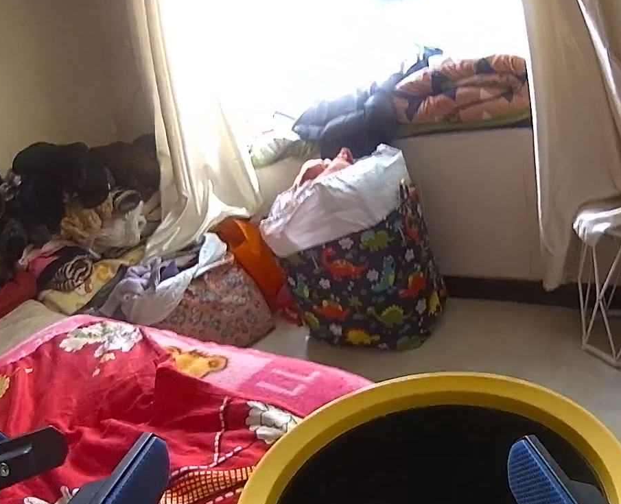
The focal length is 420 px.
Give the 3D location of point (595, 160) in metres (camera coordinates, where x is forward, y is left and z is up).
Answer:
(0.991, -0.802, 0.299)

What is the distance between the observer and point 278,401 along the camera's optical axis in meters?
0.403

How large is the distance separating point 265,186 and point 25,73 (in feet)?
6.229

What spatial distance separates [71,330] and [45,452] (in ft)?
2.468

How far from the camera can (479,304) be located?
1485 mm

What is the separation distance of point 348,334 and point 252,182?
2.847 feet

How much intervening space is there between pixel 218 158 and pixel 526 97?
4.390 feet

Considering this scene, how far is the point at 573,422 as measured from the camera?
0.810 ft

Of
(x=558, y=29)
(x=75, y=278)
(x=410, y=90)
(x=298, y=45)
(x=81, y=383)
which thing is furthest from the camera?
(x=298, y=45)

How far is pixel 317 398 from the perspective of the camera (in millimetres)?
409

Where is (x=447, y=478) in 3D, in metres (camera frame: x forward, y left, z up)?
(0.332, -0.126, -0.205)

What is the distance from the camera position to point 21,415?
46.1cm

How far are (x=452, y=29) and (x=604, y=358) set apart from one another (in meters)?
1.699

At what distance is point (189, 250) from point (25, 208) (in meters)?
0.823

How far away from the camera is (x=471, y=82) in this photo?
1.292 m

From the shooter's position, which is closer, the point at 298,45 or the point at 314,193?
the point at 314,193

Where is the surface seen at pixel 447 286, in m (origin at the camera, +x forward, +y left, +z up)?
(1.571, -0.527, -0.124)

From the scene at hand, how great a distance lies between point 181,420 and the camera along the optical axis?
0.412 m

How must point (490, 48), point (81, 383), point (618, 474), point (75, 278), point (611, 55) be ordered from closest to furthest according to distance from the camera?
1. point (618, 474)
2. point (81, 383)
3. point (611, 55)
4. point (490, 48)
5. point (75, 278)

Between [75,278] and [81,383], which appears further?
[75,278]

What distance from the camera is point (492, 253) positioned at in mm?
1433

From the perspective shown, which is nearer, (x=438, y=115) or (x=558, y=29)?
(x=558, y=29)

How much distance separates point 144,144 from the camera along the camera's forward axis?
2183mm
